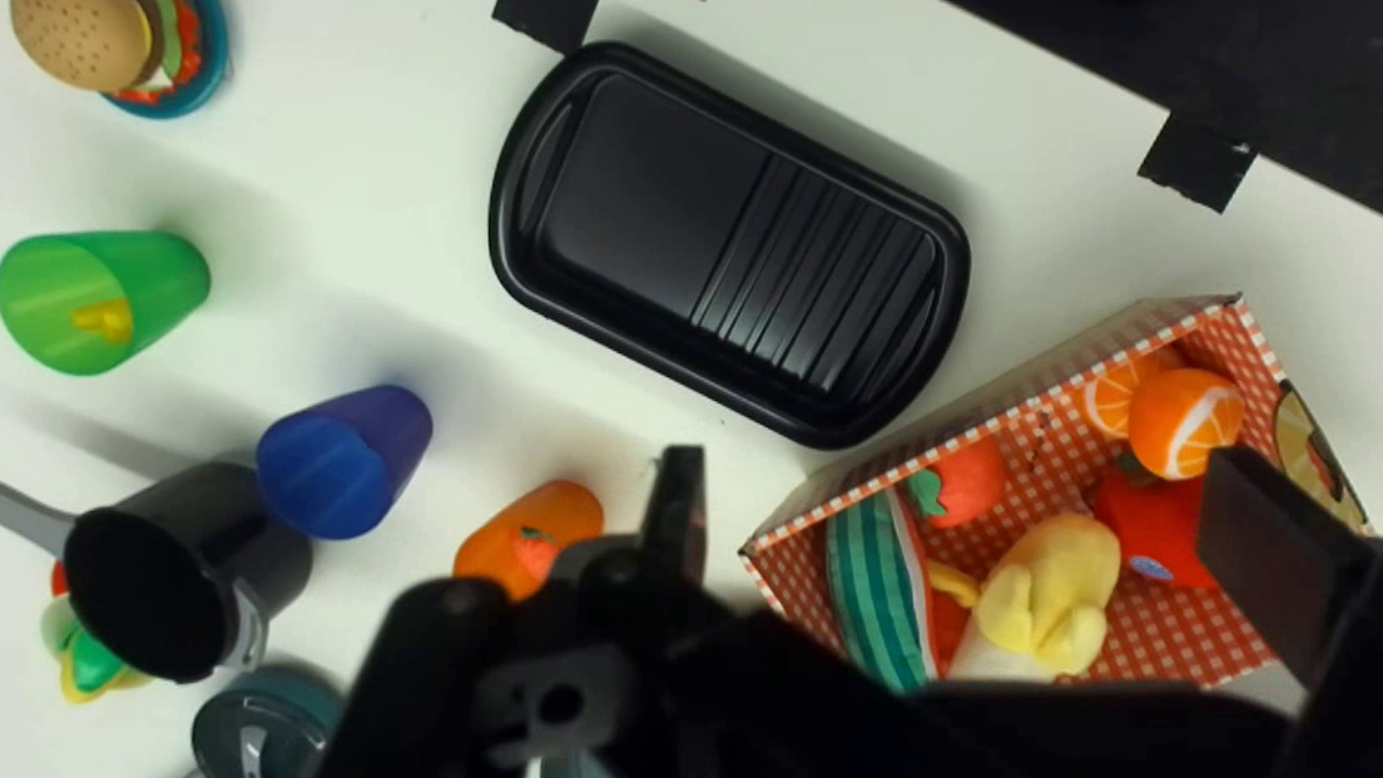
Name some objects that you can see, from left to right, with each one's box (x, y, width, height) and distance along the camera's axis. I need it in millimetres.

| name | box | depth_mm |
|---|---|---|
| blue plastic cup | [256, 386, 176, 154] | 516 |
| orange plastic cup | [453, 480, 151, 121] | 531 |
| black plastic tray | [490, 44, 480, 405] | 518 |
| red checkered box | [740, 296, 625, 391] | 487 |
| orange slice toy | [1129, 368, 115, 112] | 428 |

